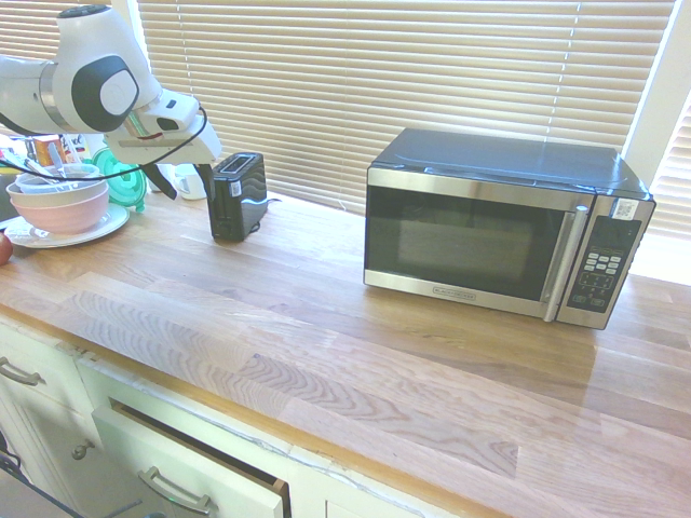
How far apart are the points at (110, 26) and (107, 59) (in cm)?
5.3
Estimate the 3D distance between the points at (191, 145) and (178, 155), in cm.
4.1
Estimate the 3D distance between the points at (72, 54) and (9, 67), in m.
0.09
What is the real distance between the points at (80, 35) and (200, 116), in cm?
18.8
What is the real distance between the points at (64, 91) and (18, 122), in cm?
10.3
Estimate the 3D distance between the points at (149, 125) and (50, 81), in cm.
14.7
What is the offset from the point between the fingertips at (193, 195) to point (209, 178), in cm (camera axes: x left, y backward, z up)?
-4.7, 4.8, 2.5
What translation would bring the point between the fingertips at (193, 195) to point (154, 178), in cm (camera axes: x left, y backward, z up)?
5.9, 3.6, 2.7
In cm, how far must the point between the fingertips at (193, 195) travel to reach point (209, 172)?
7.9
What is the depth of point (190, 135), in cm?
67.7
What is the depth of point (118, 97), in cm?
56.5
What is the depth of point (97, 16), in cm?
55.1
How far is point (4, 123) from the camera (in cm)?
57.3
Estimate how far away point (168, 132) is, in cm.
67.6
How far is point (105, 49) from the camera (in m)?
0.56
